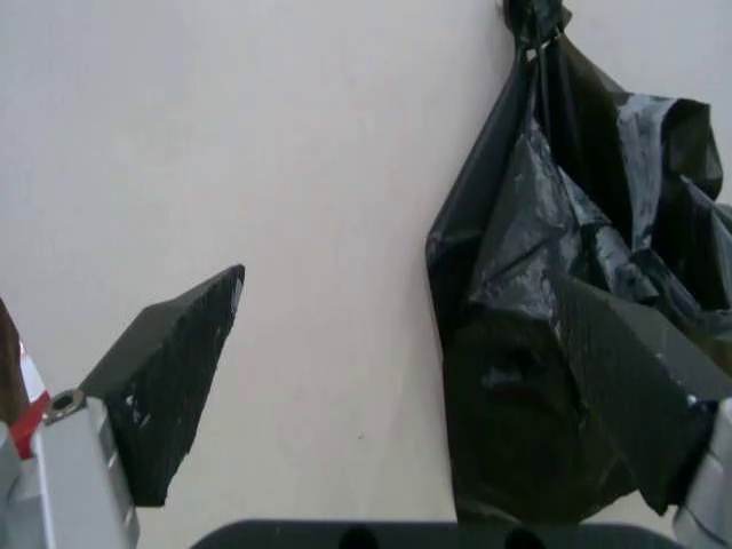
Query: Compare the depth of the point at column 355, row 68 and the point at column 447, row 439; which is closer to the camera?
Result: the point at column 355, row 68
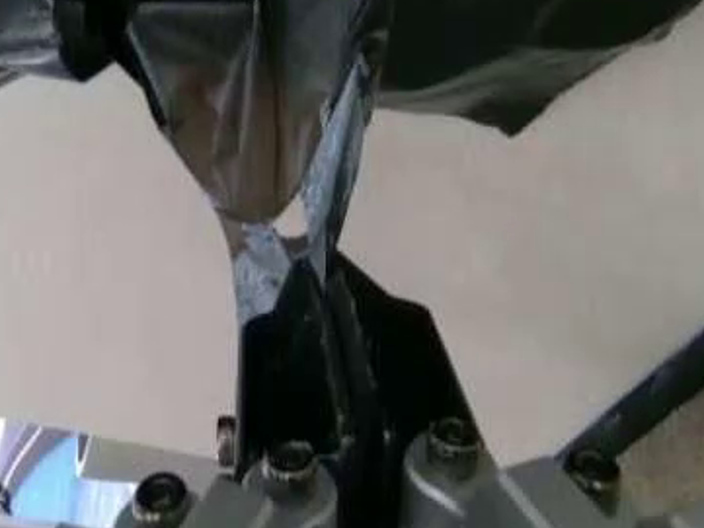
Query: Compare the depth of the point at column 480, row 491 and the point at column 211, row 256; which is closer to the camera?
Result: the point at column 480, row 491
